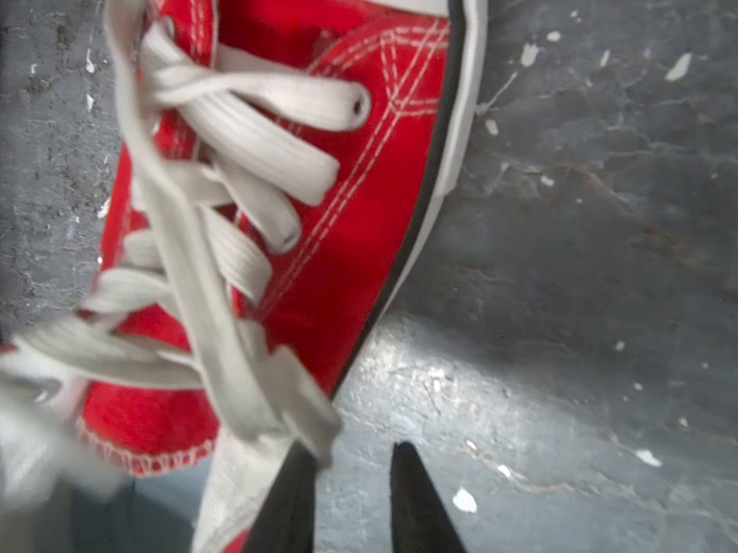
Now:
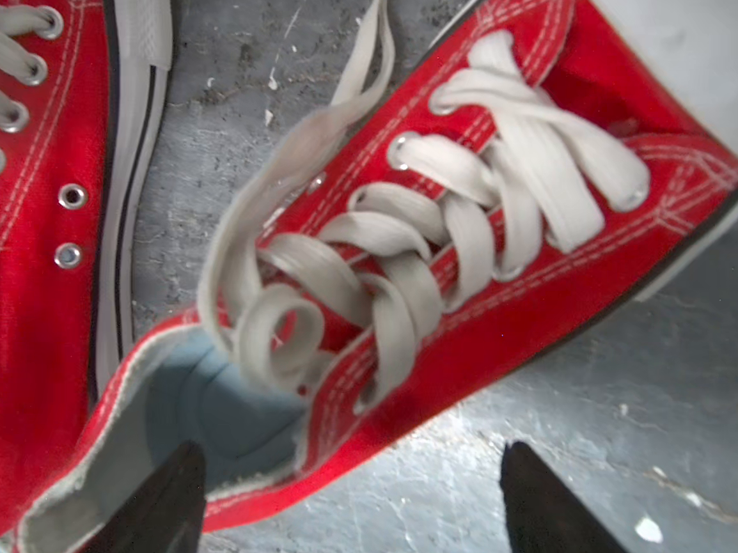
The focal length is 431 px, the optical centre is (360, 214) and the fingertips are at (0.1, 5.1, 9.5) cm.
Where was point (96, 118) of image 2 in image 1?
out of view
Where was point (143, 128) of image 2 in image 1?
out of view
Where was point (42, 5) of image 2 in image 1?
out of view
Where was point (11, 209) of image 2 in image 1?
out of view
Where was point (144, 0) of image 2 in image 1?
out of view
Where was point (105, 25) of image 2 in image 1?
out of view
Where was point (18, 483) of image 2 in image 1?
out of view
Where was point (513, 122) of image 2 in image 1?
[197, 108]
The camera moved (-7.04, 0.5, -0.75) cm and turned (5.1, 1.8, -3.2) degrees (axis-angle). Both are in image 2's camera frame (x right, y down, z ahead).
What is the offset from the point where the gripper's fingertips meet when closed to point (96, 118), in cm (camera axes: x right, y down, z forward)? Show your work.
Same point in image 1: out of view, so can't triangulate
Depth by eye ≈ 15.1 cm
Right of the camera ≈ -9.2 cm
Down from the camera ≈ -3.1 cm
From the fingertips = (right, down, depth) - fingertips = (-9.2, -3.1, 15.1) - (0.1, 5.1, 9.5) = (-9.3, -8.2, 5.6) cm
If I closed now, would that point be between the fingertips? no
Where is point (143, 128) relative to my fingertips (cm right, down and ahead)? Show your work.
Same point in image 1: out of view, so can't triangulate
Depth by eye ≈ 17.1 cm
Right of the camera ≈ -8.6 cm
Down from the camera ≈ -3.2 cm
From the fingertips = (right, down, depth) - fingertips = (-8.6, -3.2, 17.1) - (0.1, 5.1, 9.5) = (-8.7, -8.3, 7.6) cm
If I closed now, would that point be between the fingertips? no
